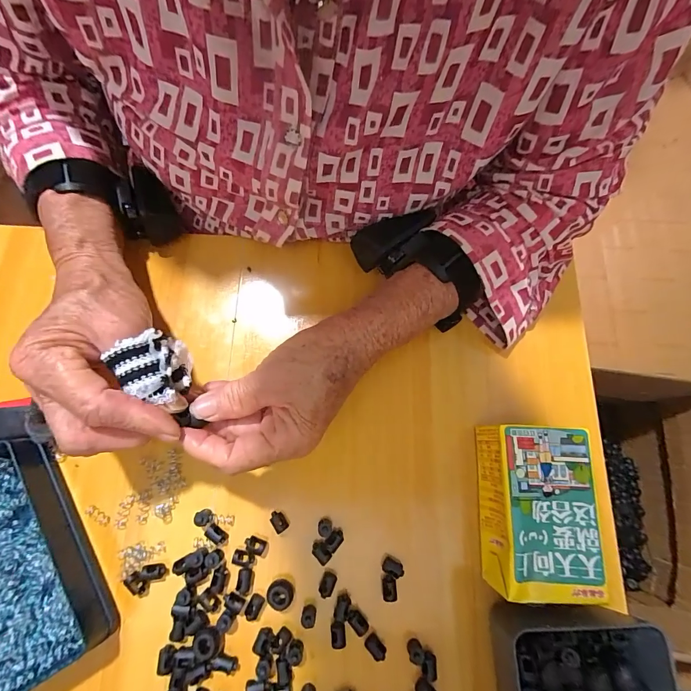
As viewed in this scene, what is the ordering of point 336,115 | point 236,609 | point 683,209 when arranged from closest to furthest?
point 336,115 < point 236,609 < point 683,209

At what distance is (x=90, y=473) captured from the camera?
10.48 inches

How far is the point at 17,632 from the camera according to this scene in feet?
0.757

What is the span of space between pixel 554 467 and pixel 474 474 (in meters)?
0.056

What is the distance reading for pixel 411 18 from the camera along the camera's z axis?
0.173 m

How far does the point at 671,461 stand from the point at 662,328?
47.3 centimetres

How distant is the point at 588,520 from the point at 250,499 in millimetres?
228

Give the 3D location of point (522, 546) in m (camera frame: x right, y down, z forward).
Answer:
(0.110, 0.125, 0.223)

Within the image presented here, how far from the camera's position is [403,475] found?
0.274 metres

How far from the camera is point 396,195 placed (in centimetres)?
26.0

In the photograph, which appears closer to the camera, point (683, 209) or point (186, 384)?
point (186, 384)

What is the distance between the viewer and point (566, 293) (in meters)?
0.311

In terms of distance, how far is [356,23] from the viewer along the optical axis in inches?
6.97

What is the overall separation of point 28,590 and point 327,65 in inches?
14.86

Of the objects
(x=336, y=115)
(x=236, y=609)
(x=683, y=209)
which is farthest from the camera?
(x=683, y=209)

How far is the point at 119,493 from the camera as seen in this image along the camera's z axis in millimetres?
262

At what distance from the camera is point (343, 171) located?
0.241m

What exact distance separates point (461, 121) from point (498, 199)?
71 millimetres

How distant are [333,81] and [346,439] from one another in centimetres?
23.6

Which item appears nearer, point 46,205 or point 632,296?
point 46,205

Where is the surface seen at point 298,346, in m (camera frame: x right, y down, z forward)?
(-0.029, 0.001, 0.216)

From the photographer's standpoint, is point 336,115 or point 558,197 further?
point 558,197

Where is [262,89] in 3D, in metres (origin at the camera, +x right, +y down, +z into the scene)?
(-0.047, -0.147, 0.204)
